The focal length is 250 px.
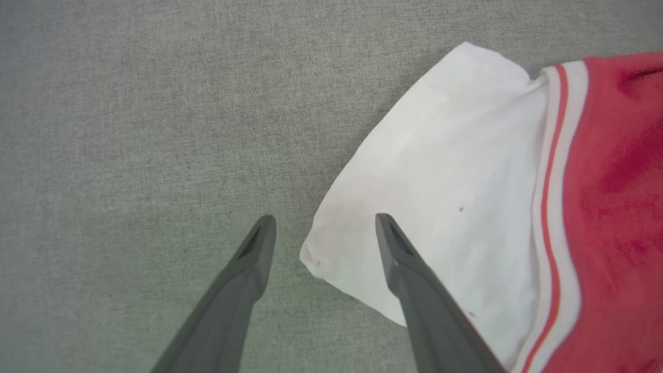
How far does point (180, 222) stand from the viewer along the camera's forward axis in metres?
0.124

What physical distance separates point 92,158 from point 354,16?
0.159 m

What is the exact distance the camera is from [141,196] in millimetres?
126

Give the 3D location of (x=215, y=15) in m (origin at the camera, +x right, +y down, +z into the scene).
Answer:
(-0.066, -0.092, 0.140)

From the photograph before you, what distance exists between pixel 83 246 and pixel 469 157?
0.646ft

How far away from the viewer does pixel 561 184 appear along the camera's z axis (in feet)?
0.376

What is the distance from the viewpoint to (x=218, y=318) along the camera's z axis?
2.48 inches

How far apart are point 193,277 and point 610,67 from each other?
222 millimetres

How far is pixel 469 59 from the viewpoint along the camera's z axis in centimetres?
11.1

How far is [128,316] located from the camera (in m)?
0.123

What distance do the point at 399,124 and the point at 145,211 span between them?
132mm

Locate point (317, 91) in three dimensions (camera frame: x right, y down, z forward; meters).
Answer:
(-0.008, -0.044, 0.129)

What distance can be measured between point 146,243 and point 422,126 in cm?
14.6

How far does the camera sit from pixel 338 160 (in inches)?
4.88

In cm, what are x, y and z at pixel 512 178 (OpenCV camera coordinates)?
(8.1, 0.0, 11.4)

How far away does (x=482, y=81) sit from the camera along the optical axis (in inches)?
4.37

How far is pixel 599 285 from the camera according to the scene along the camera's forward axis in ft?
0.360
